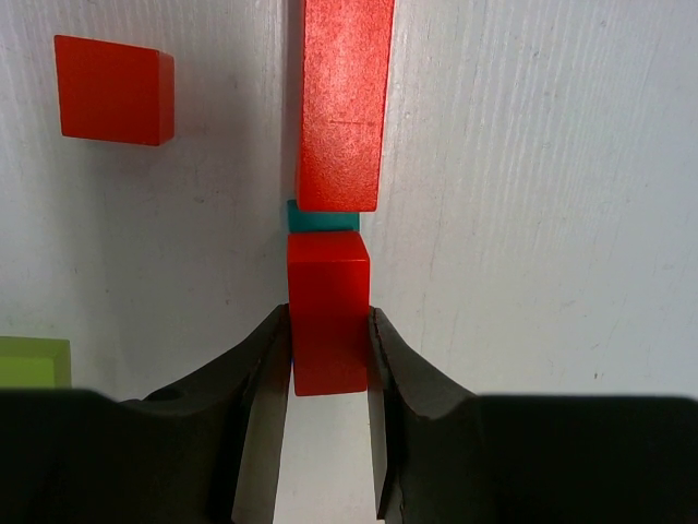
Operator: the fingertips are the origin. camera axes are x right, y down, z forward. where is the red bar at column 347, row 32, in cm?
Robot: 0.6, -8.2, -3.1
